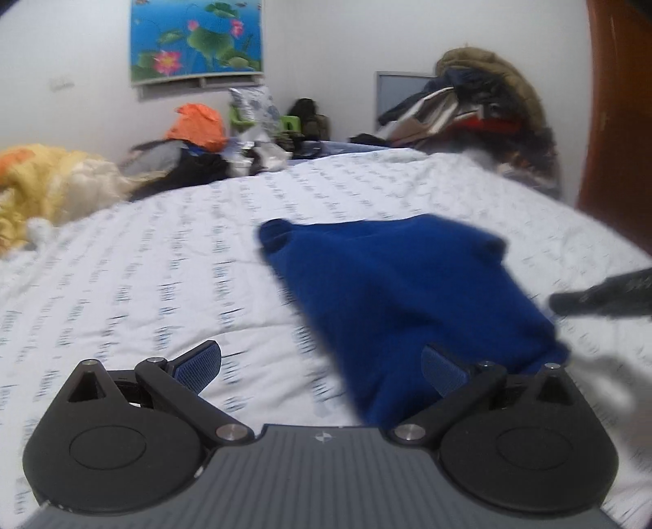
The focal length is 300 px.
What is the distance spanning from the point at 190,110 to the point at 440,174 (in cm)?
136.9

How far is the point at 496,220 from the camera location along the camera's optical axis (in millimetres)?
472

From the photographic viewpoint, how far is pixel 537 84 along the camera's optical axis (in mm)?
1367

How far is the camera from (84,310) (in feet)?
0.942

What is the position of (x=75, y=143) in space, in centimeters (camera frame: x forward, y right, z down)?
(139.7, -166.5, -88.2)

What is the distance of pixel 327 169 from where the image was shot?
2.540 feet

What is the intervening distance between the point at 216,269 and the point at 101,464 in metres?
0.334

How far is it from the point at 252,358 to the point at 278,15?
3185 millimetres

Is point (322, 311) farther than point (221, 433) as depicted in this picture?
Yes

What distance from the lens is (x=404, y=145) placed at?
5.705 feet

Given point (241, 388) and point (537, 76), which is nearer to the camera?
point (241, 388)

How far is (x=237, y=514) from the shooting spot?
38 mm

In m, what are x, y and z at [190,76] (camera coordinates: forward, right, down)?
(1.841, -1.026, -1.540)

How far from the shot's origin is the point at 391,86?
6.906 feet

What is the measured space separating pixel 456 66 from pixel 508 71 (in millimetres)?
351

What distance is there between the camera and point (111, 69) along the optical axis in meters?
1.353

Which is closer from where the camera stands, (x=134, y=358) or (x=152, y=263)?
(x=134, y=358)

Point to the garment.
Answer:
(406, 292)
